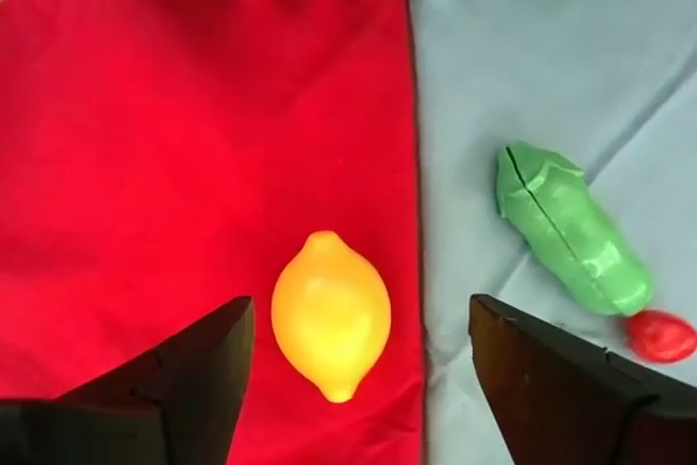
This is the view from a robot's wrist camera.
On screen, is the green cucumber positioned down or up compared with the yellow lemon?

Up

The green cucumber doesn't move. Which way, right or left, does the yellow lemon need to travel in the image to reach it?

Right

Can you confirm whether the yellow lemon is narrower than 0.018 meters?

No

